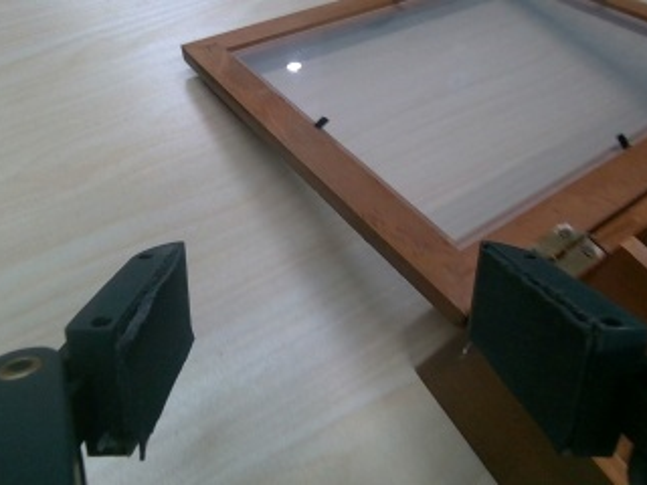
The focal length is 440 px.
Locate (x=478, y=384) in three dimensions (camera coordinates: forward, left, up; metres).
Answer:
(0.145, -0.049, -0.046)

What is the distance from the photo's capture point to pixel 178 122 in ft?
0.712

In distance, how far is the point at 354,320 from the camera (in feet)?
0.584

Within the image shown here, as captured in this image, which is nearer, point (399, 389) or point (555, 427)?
point (555, 427)

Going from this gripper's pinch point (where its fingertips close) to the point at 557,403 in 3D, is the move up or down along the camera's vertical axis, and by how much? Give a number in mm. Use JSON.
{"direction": "down", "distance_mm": 19}

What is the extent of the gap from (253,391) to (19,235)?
0.116 m

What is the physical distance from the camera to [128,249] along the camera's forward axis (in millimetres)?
176

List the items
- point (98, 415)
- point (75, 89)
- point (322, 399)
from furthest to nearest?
1. point (75, 89)
2. point (322, 399)
3. point (98, 415)

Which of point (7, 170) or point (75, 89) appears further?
point (75, 89)

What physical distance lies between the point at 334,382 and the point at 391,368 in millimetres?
23

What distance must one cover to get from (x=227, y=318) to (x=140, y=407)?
0.101 meters

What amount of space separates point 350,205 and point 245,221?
56 millimetres

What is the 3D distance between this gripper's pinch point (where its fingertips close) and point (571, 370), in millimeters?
58

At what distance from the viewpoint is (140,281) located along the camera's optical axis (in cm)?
7.5

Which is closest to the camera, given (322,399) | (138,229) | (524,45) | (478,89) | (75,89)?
(322,399)

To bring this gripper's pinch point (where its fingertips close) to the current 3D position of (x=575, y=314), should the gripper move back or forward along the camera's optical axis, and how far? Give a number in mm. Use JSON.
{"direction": "back", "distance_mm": 42}

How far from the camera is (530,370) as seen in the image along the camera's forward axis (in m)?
0.081

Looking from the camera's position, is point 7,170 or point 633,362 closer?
point 633,362

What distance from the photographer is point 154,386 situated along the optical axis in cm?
7.4

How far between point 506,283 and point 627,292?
0.324 feet

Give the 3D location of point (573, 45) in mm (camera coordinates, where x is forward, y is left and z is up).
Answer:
(312, -169, 134)

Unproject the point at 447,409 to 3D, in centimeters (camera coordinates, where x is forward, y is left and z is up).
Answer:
(16.4, -4.5, -6.1)

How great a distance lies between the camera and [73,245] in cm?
17.3

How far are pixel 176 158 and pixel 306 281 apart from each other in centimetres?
8.7

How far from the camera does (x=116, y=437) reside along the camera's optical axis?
0.064 m

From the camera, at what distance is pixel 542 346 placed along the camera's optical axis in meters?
0.078

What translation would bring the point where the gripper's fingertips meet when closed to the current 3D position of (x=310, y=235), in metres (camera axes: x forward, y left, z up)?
(0.081, 0.006, 0.011)
